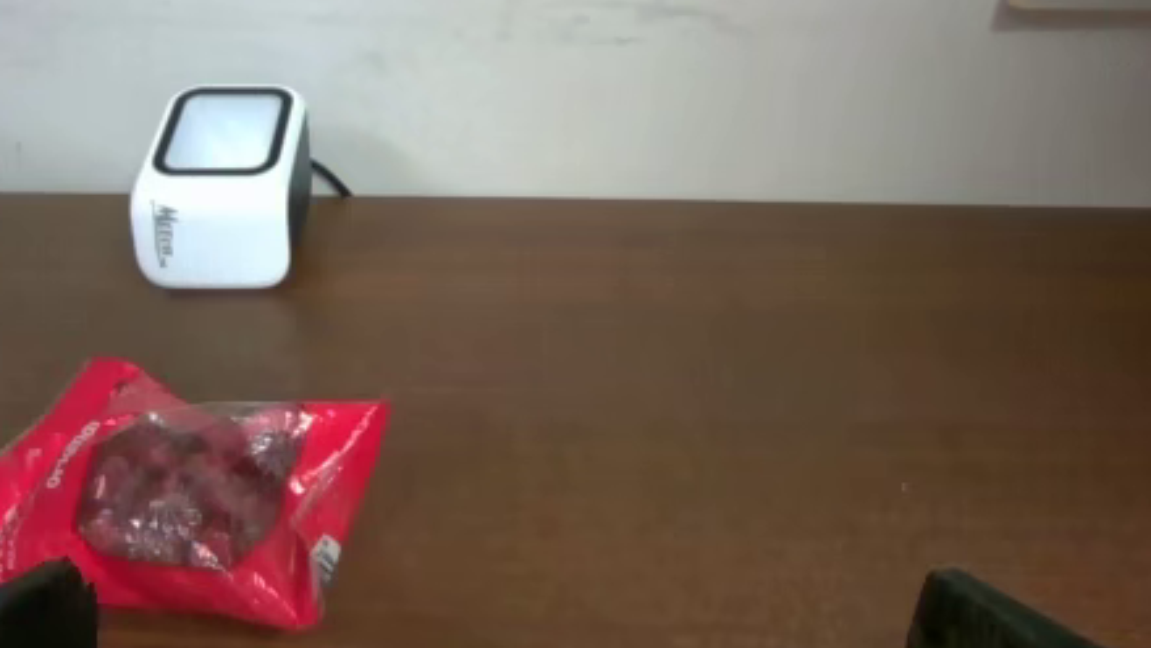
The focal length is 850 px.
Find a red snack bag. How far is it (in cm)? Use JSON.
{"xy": [195, 497], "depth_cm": 29.0}
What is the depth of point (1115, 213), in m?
0.616
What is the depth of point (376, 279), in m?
0.517
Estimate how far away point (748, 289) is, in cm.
50.8
